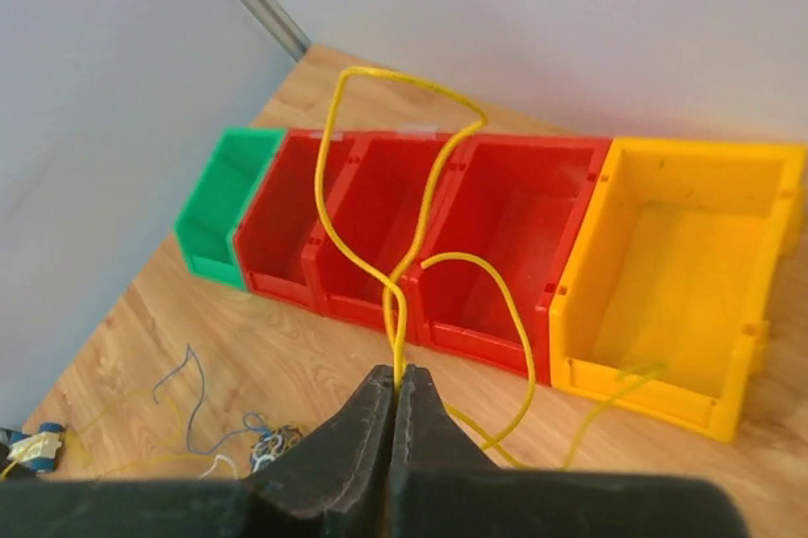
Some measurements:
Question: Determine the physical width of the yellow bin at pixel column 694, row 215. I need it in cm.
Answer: roughly 12 cm

